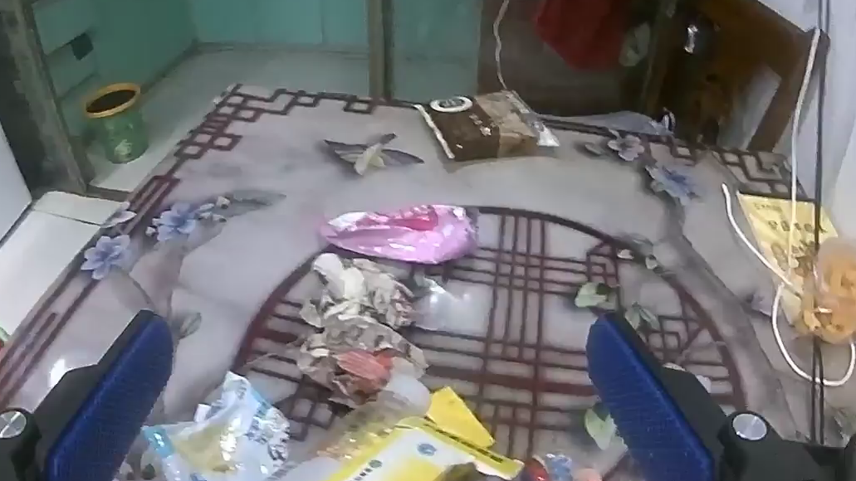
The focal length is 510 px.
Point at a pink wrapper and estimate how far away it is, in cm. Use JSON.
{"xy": [423, 233], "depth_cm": 48.1}
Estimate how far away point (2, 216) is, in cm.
157.7
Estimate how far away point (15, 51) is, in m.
1.471
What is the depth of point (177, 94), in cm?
244.9
